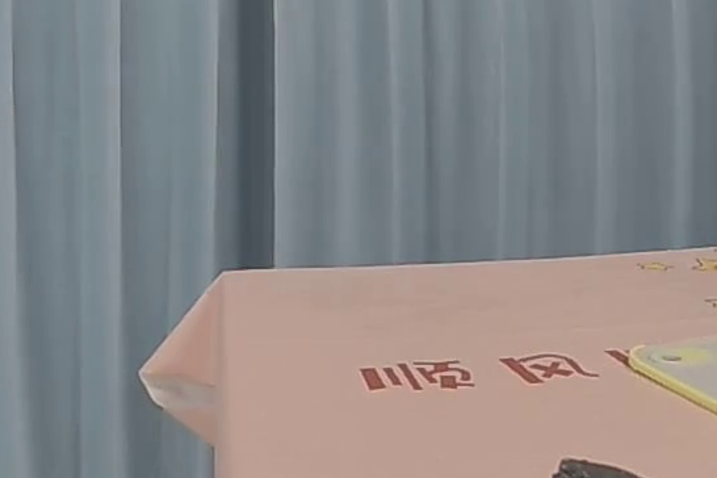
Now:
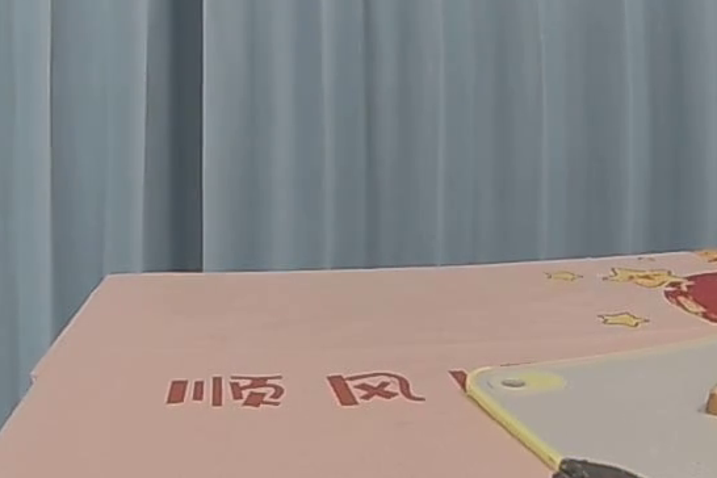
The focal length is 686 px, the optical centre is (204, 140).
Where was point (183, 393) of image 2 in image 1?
[379, 379]
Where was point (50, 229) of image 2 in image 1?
[120, 228]
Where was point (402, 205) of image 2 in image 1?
[463, 203]
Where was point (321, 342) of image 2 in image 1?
[469, 328]
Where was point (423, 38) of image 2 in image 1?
[483, 40]
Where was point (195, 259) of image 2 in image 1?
[263, 257]
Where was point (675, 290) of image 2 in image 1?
out of view
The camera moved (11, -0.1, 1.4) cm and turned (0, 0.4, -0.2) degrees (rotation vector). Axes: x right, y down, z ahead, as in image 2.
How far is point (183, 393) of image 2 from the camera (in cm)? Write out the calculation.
In image 1: (379, 379)
Lens distortion: too large to triangulate
Estimated depth: about 37.6 cm
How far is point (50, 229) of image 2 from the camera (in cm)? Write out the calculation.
In image 1: (120, 228)
Lens distortion: small
Without the rotation = (120, 228) rotated by (0, -0.4, 0.2) degrees = (115, 228)
Parallax in x = 115 - 50 = 65 px
Pixels from centre = 115 - 204 = -89 px
Depth = (focal length * move right - pixels from centre * move ahead) / parallax = (686 * 11 - (-89) * 1.4) / 65 = (7546 - (-124.6)) / 65 = 7670.6 / 65 = 118.0 cm
